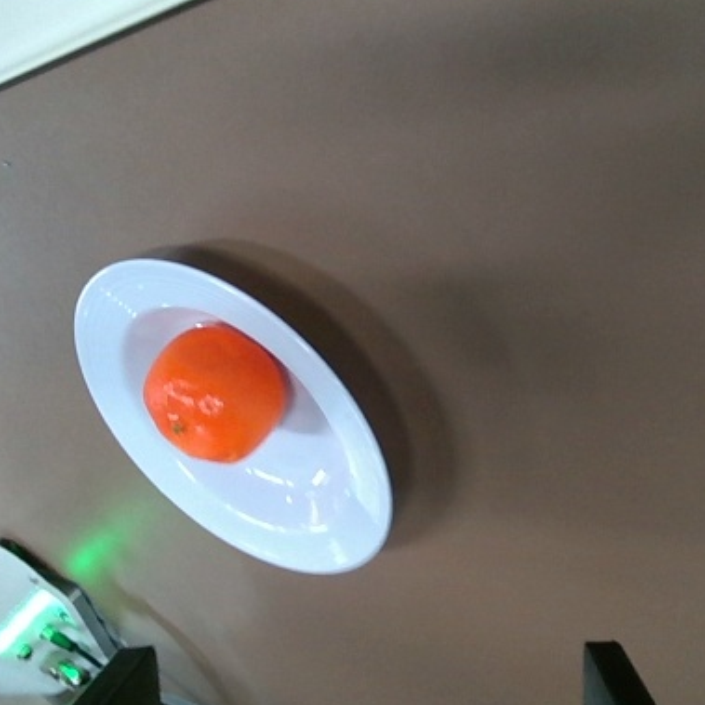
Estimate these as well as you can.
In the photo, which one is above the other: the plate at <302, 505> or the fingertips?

the plate at <302, 505>

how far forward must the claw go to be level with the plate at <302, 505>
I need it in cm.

28.1

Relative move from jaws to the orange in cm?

left: 9.0; up: 3.7; forward: 20.6

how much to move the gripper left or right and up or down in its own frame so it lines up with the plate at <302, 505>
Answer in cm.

left: 6.0; down: 4.3

